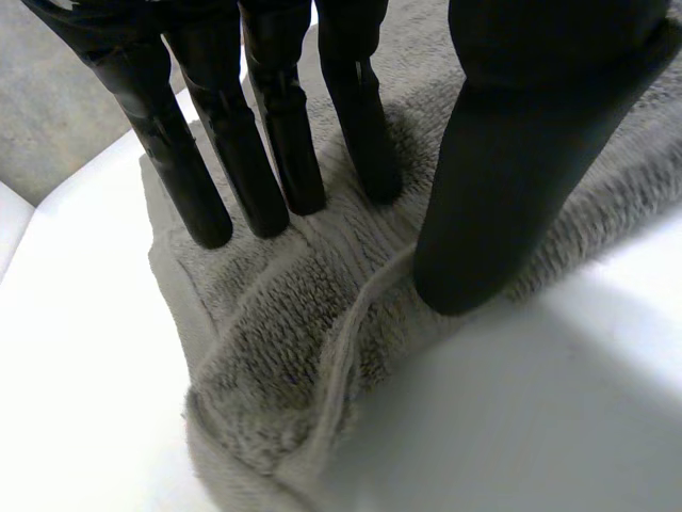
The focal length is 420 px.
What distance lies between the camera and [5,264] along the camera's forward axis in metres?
0.450

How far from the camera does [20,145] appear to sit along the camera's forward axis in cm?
57.8

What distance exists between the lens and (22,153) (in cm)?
58.3

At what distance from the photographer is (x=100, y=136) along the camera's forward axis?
611mm

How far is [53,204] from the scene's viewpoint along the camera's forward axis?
53.5 cm

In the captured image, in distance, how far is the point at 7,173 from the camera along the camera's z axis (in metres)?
0.585

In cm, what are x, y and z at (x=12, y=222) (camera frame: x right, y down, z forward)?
(-41.4, -4.7, 52.0)

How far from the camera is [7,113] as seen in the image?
21.94 inches

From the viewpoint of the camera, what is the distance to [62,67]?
559mm

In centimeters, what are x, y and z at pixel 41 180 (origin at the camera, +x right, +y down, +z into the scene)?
(-43.9, -11.5, 60.5)

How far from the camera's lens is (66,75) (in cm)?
56.4
